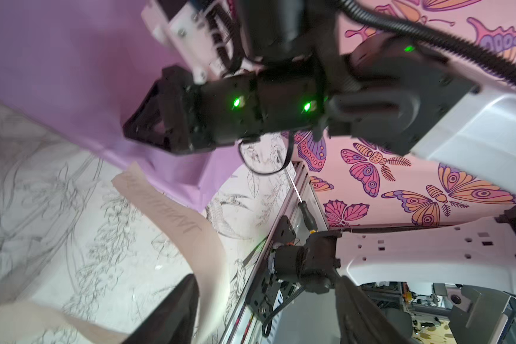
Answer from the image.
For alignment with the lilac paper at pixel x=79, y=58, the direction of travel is left.
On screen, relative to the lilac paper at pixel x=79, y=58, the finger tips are lower.
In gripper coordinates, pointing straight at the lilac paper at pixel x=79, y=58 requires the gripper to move up.
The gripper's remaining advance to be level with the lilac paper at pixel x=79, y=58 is 17.1 centimetres.
